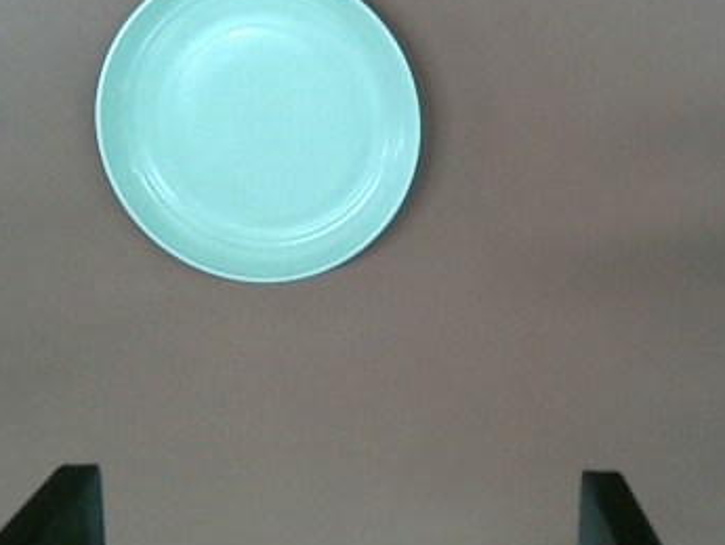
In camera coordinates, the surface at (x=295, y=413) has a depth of 0.59 m.
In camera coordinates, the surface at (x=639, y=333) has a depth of 0.55 m.
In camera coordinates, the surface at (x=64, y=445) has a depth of 0.61 m.
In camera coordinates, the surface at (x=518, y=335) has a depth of 0.56 m.
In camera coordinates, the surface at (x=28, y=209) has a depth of 0.55 m.
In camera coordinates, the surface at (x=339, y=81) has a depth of 0.50 m.
